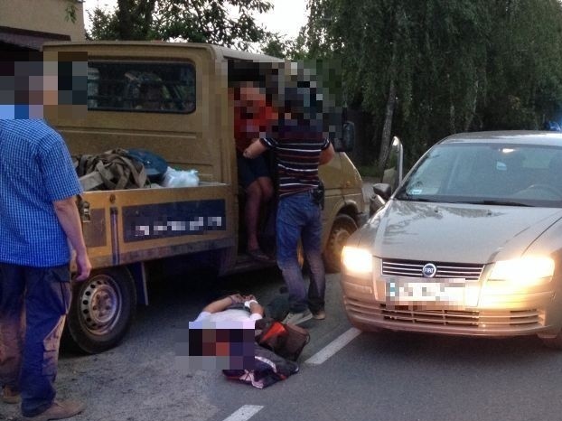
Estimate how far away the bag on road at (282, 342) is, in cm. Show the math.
Opposite edges: (256, 323), (304, 348)
Actual span ≈ 37.2 cm
Span in pixels = √((304 - 256)² + (348 - 323)²) = 54 px
Focal length ≈ 840 px
Depth = focal length × actual span / span in pixels = 840 × 37.2 / 54 = 578.7 cm
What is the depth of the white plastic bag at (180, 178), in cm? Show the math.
Opposite edges: (163, 176), (199, 179)
Actual span ≈ 29.2 cm
Span in pixels = √((199 - 163)² + (179 - 176)²) = 36 px
Depth = focal length × actual span / span in pixels = 840 × 29.2 / 36 = 681.3 cm
